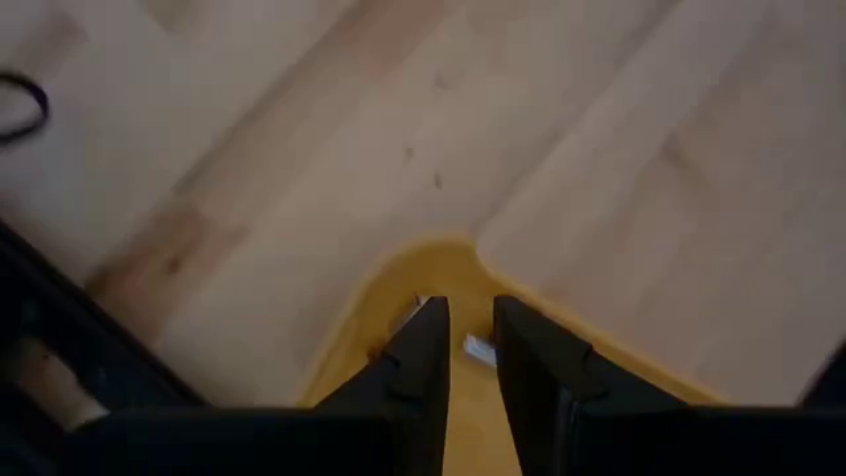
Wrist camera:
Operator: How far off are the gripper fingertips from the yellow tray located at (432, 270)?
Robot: 4.8 in.
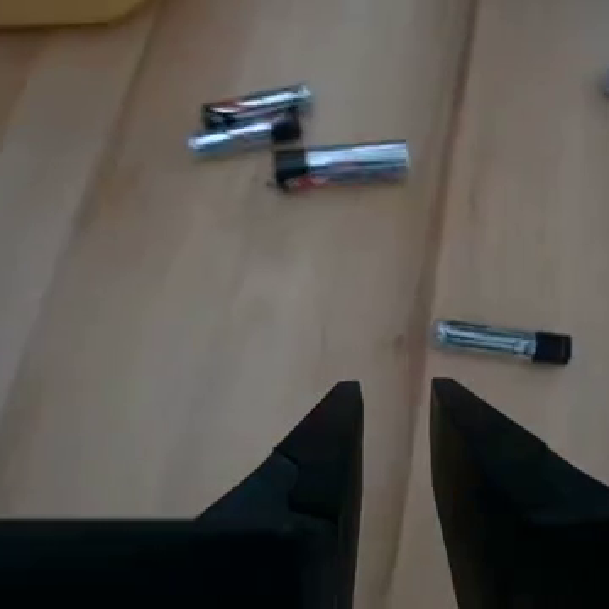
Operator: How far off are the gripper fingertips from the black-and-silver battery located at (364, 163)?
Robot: 4.5 in.
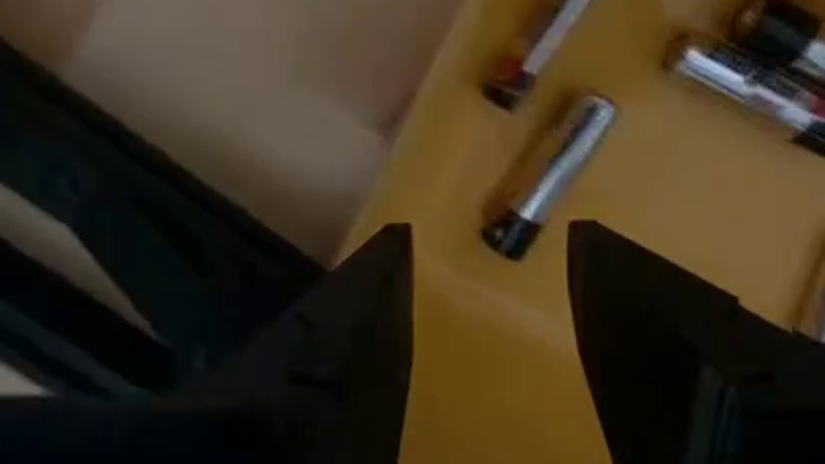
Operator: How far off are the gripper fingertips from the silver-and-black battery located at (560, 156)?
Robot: 2.9 in.
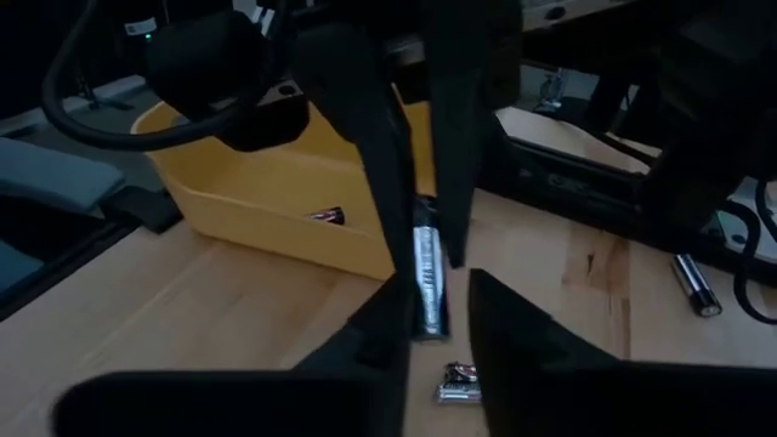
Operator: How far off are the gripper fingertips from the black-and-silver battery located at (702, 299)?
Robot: 10.3 in.
